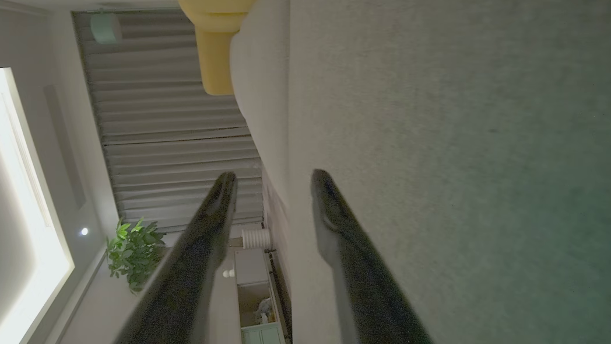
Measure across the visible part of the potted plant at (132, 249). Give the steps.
Actual span ≈ 70.2 cm
Endpoints: (116, 276), (150, 223)
Apparent span = √((150 - 116)² + (276 - 223)²) = 63 px
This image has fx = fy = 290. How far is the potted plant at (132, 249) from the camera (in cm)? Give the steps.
Distance from the camera = focal length · actual span / apparent span = 290 · 70.2 / 63 = 323.1 cm
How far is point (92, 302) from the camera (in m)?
3.148
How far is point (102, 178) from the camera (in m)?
3.747
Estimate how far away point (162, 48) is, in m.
3.421
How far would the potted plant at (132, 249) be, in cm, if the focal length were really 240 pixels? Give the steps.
Distance from the camera = focal length · actual span / apparent span = 240 · 70.2 / 63 = 267.4 cm
